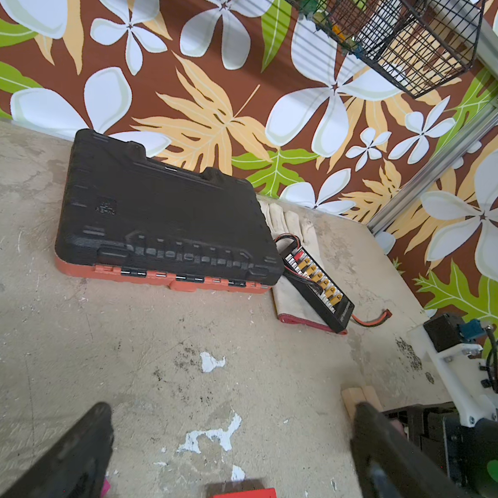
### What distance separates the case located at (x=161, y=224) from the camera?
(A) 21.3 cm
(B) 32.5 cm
B

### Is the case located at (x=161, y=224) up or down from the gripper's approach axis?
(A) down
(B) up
A

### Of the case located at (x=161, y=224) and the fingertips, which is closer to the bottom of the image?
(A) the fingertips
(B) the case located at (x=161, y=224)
A

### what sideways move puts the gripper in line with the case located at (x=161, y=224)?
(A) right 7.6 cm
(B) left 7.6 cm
B

